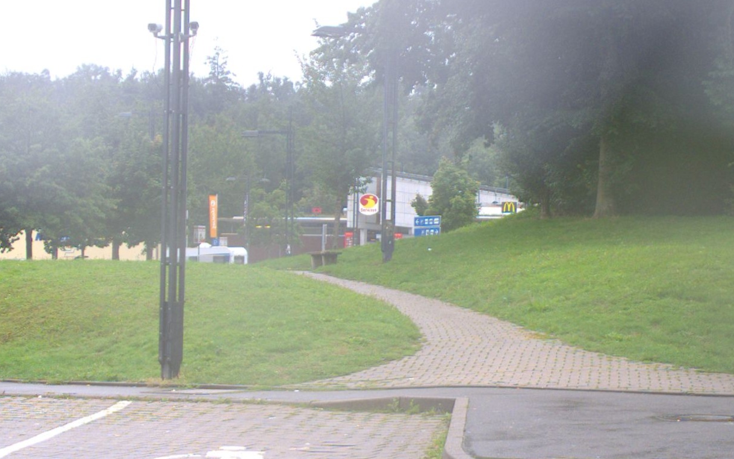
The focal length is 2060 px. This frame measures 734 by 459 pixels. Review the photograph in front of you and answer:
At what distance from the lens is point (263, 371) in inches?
931

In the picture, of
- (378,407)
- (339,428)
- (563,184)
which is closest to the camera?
(339,428)

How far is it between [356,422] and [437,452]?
107 inches

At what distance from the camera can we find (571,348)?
25.0m

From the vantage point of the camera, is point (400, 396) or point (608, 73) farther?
point (608, 73)

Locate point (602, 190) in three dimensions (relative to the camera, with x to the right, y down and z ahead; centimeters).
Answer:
(574, -95, 5046)

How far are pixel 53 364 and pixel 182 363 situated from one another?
107 inches

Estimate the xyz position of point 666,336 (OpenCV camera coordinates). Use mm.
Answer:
(3796, 1344, 26204)

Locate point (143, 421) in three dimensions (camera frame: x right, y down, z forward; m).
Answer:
(-2.04, 1.74, 18.83)

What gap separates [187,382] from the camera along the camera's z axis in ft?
75.2

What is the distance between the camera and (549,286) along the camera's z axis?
3367 cm

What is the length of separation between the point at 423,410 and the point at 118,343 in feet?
27.8

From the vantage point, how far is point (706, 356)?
2318cm

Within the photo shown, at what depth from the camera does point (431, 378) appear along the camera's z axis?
73.0ft

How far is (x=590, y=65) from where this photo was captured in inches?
1926

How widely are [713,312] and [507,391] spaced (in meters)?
8.75

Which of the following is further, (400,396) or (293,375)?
(293,375)

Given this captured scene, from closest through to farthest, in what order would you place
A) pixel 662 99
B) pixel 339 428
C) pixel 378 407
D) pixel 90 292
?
pixel 339 428, pixel 378 407, pixel 90 292, pixel 662 99

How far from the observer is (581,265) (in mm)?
35567

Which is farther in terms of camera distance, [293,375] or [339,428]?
[293,375]

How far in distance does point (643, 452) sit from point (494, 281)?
22342 millimetres

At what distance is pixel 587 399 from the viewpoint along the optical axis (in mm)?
18839

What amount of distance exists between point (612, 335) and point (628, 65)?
2112cm
